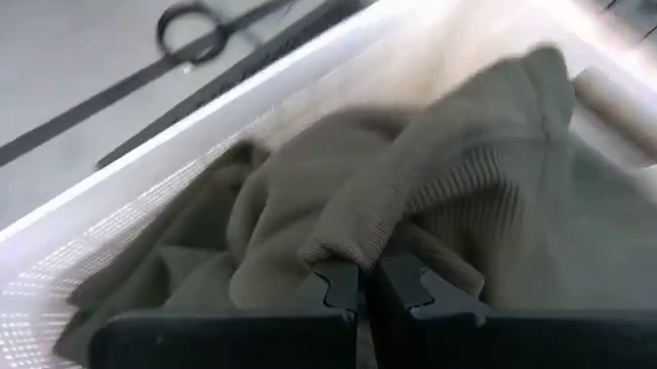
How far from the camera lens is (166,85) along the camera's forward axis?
4.248ft

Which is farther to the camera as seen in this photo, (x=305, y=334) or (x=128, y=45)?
(x=128, y=45)

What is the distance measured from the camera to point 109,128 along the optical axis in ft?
3.99

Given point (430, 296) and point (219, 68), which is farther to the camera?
point (219, 68)

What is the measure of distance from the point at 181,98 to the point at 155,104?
0.10 metres

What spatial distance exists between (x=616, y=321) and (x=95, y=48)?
1739 mm

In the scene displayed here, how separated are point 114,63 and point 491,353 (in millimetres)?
1646

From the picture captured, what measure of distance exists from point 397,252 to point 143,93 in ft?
4.78

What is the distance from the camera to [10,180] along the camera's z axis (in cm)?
112.7

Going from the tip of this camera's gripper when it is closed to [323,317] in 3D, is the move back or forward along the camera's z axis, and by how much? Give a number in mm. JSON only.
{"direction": "back", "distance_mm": 75}

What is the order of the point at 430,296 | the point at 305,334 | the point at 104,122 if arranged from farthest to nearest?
the point at 104,122 > the point at 430,296 > the point at 305,334

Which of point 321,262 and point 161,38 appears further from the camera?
point 161,38

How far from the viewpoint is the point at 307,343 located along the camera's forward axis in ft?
0.12

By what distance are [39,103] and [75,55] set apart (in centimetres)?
23.9

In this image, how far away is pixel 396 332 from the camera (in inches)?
2.75

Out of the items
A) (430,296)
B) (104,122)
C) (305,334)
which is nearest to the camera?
(305,334)

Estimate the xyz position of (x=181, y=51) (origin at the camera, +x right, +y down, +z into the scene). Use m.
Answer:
(-0.613, -0.558, 1.349)

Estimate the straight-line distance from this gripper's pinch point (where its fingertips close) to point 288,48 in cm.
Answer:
63.1

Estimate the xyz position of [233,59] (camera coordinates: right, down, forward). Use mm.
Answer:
(-399, -524, 1353)

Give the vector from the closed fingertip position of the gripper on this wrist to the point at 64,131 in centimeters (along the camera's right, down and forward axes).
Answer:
(-98.6, -22.5, 109.2)

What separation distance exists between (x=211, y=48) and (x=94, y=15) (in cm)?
53.8

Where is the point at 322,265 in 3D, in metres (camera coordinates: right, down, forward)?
(-0.002, 0.017, 0.074)

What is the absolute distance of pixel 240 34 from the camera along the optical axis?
1.40 m

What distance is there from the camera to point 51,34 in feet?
4.44

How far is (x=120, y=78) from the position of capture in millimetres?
1295

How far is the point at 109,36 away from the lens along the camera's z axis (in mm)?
1365
